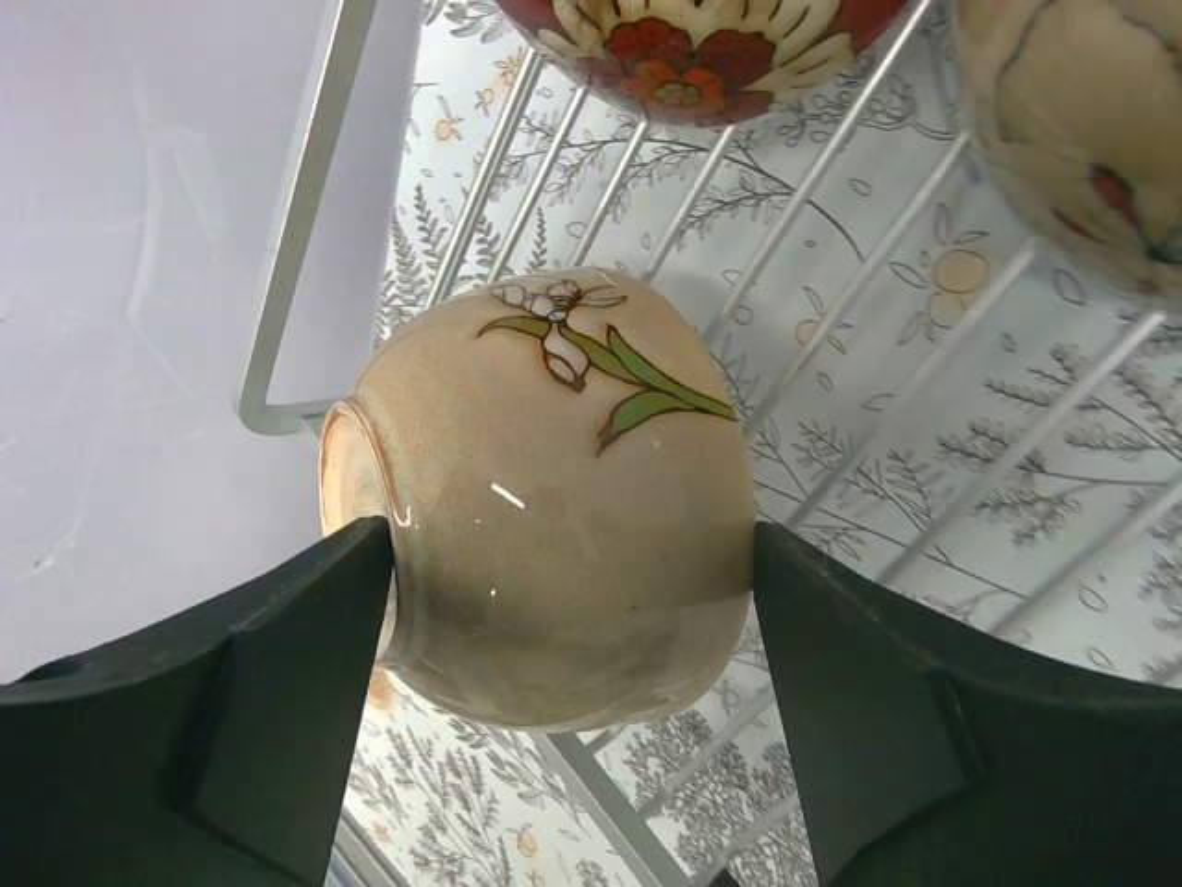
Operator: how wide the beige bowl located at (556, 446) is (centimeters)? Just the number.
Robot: 7.1
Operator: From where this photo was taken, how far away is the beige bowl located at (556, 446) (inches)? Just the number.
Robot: 5.3
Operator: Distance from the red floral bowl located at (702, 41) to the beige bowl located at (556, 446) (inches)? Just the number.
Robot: 3.2
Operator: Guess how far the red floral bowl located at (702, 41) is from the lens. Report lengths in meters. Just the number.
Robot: 0.135
